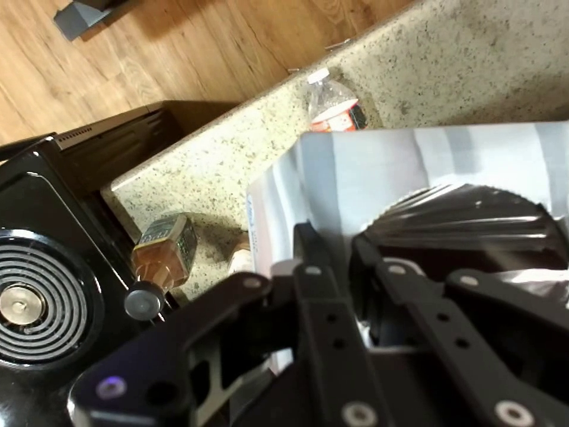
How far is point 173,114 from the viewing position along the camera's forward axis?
144.5 cm

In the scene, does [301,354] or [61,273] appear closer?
[301,354]

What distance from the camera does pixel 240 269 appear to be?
557 mm

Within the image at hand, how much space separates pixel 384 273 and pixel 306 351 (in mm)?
52

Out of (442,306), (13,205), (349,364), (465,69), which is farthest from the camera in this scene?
(465,69)

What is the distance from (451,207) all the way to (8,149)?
63.0 cm

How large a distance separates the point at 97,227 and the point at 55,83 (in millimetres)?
1016

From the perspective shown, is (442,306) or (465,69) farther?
(465,69)

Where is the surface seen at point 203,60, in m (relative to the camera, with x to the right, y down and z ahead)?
(-0.264, -0.499, 1.400)

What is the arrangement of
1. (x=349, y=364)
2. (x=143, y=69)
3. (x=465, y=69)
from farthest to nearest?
(x=143, y=69), (x=465, y=69), (x=349, y=364)

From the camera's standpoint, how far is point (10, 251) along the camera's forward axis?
0.578 m

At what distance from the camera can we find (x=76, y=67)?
1.355 m

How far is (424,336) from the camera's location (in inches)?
4.05

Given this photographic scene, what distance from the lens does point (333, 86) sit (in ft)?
1.879

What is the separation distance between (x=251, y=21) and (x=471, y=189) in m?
1.352

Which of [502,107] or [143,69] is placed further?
[143,69]

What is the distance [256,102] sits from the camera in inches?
24.12

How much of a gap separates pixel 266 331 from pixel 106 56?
57.34 inches

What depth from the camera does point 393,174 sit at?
0.583ft

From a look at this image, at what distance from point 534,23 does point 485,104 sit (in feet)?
0.384

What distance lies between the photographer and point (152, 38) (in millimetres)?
1355

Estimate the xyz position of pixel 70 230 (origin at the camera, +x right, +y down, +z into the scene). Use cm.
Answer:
(-29.3, 2.3, 57.8)

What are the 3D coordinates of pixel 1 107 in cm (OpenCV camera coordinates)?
(-93.0, -34.8, 137.0)
